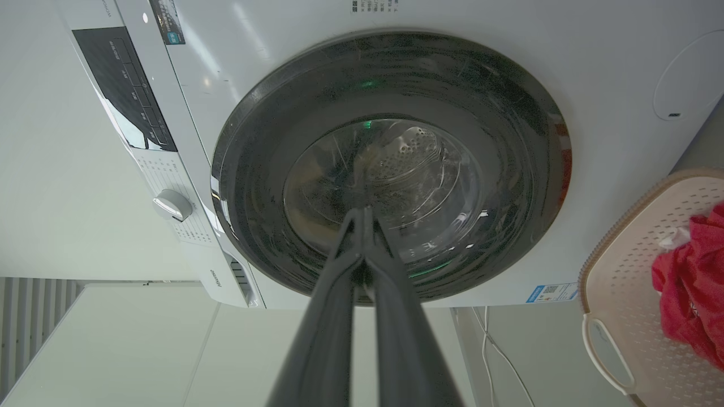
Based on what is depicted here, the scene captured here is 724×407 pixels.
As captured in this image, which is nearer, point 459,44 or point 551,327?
point 459,44

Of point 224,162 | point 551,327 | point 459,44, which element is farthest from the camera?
point 551,327

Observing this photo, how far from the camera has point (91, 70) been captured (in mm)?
342

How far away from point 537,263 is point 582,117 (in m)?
0.31

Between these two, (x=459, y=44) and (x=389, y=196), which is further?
(x=389, y=196)

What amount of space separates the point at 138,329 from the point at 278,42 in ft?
4.35

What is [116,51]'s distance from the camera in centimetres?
32.9

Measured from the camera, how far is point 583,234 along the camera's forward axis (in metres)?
0.50

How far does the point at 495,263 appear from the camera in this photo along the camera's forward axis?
0.48 meters

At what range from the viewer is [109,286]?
124.1 cm

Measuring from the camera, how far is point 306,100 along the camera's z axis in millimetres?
305

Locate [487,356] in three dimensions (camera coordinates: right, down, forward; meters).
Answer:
(0.551, 0.681, 1.183)

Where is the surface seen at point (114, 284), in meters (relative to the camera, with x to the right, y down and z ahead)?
(-1.119, 0.394, 1.245)

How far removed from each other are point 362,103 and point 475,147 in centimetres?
16.0

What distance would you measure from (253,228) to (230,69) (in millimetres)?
224

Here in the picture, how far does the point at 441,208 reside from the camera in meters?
0.49

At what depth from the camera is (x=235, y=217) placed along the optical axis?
408 mm

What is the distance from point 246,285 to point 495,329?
1006mm

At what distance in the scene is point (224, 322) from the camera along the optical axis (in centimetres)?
113.2

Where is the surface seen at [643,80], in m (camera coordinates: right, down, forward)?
(0.360, -0.150, 0.336)

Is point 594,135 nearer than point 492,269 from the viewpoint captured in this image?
Yes

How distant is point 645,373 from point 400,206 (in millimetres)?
443

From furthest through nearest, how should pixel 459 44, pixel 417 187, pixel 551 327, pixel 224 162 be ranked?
pixel 551 327
pixel 417 187
pixel 224 162
pixel 459 44
